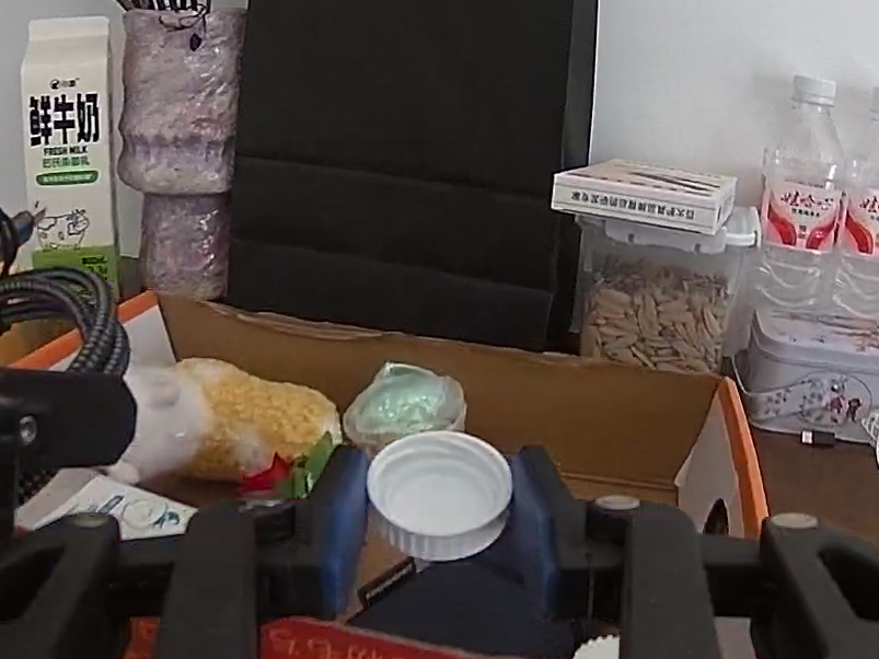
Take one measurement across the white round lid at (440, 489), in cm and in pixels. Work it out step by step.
Physical size ≈ 2.1 cm
Edge pixels: (431, 432), (452, 561)
Size in pixels = sqrt((452 - 431)^2 + (561 - 432)^2) = 131 px
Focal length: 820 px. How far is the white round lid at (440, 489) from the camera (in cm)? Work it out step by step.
Distance = focal length * physical size / size in pixels = 820 * 2.1 / 131 = 13.1 cm
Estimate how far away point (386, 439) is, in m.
0.379
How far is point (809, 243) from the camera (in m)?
0.538
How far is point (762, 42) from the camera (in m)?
0.563
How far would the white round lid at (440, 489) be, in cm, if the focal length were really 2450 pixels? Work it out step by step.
Distance = focal length * physical size / size in pixels = 2450 * 2.1 / 131 = 39.3 cm
